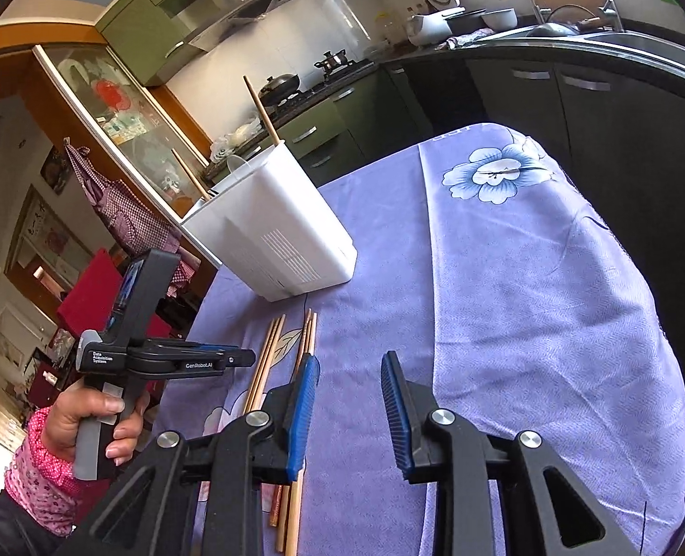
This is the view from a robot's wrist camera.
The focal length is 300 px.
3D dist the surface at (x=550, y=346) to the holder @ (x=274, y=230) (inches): 10.1
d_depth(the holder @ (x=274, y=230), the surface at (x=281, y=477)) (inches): 8.5
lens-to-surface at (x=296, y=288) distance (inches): 13.7
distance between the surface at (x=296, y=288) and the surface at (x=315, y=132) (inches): 57.3
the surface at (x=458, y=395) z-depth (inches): 7.1
